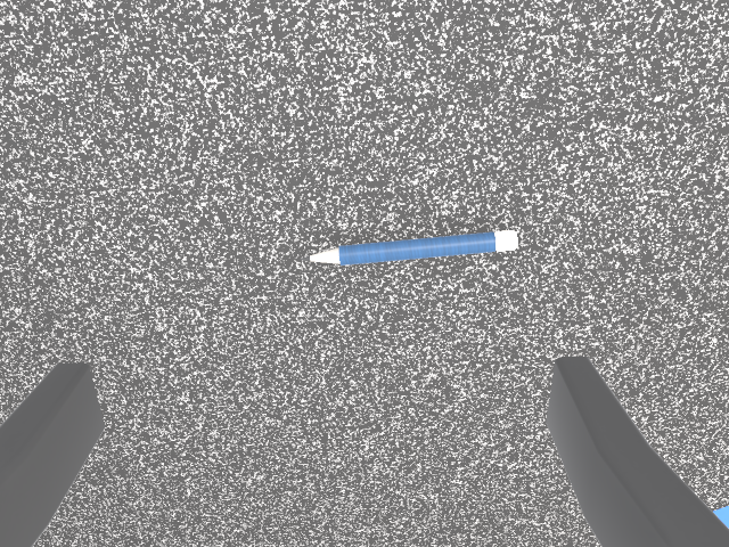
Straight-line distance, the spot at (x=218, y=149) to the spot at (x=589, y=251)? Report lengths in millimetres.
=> 153
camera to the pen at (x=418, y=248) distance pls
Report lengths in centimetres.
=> 24.1
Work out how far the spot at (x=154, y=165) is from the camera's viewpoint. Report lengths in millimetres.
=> 235
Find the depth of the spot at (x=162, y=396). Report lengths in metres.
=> 0.285
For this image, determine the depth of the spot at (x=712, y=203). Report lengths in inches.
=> 9.4
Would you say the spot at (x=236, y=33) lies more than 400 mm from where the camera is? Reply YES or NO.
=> NO.
